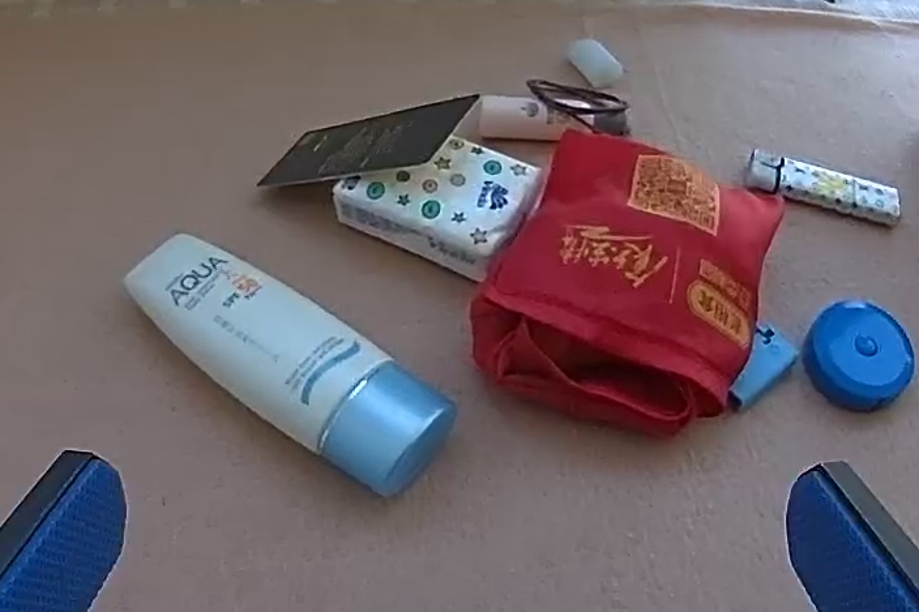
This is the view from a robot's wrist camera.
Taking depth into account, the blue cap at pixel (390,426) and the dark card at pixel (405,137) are 0.132 m apart.
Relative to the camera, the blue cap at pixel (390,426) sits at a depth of 0.263 m.
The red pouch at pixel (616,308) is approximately 0.099 m in width.
